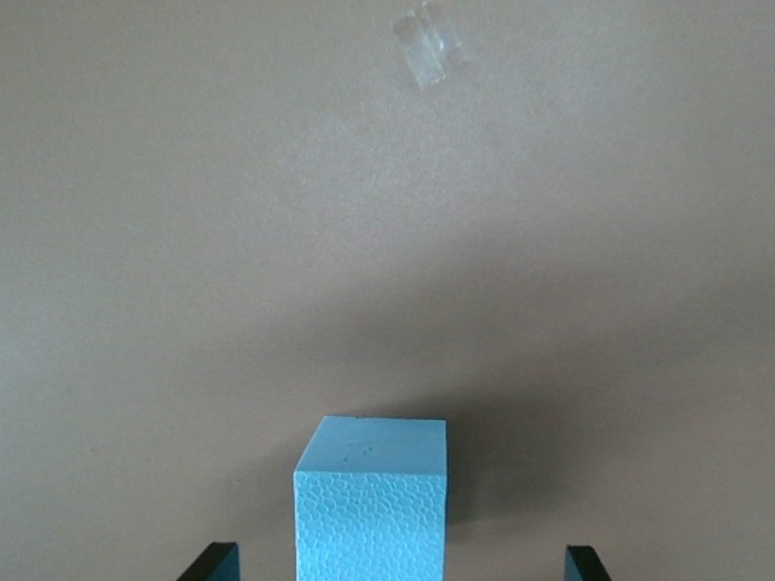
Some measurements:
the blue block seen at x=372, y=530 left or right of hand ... left
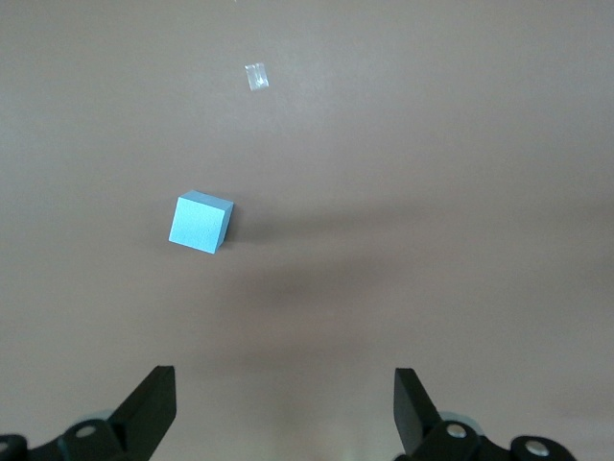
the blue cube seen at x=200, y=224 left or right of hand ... left
